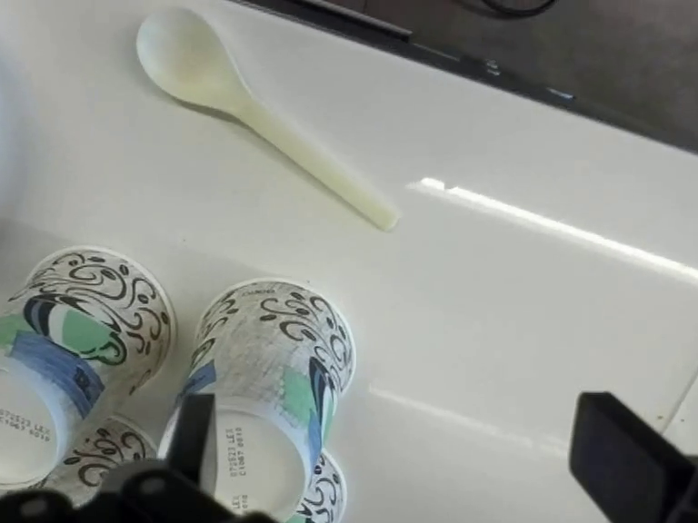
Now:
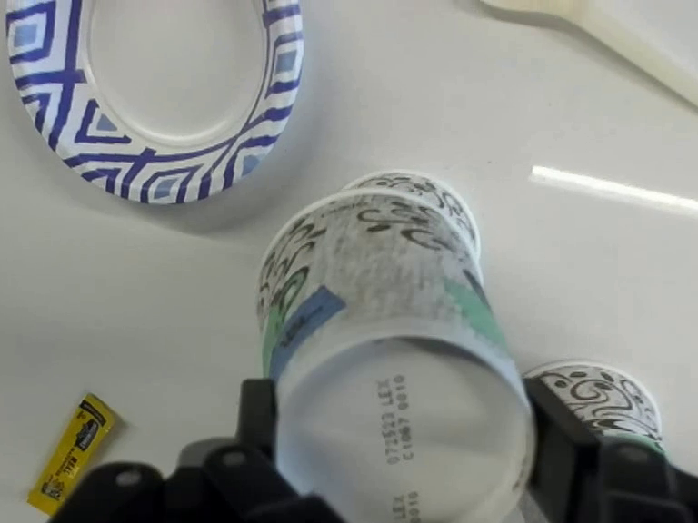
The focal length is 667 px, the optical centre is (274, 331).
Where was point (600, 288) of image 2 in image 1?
hidden
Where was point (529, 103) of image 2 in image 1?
[215, 189]
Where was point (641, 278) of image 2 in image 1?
hidden
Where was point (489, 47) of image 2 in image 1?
[176, 132]
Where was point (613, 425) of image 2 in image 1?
hidden
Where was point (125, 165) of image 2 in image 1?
out of view
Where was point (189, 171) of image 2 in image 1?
out of view
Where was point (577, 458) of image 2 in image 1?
on the gripper
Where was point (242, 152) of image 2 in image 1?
out of view
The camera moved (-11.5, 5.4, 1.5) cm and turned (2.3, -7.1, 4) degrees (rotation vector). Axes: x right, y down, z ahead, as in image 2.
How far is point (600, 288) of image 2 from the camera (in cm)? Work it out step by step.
In image 1: hidden, so can't triangulate
Estimated depth ≈ 34.6 cm
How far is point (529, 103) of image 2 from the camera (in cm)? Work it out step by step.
In image 1: (215, 189)
Lens distortion: small
Corrected for the turn = (215, 189) rotated by (-2.3, 7.1, -4) degrees = (289, 219)
Disparity in x = 289 - 529 = -240 px
Pixels from centre = 289 - 274 = 15 px
Depth = (focal length × move right - pixels from centre × move ahead) / disparity = (667 × (-11.5) - 15 × 1.5) / (-240) = (-7670.5 - 22.5) / (-240) = -7693 / (-240) = 32.1 cm
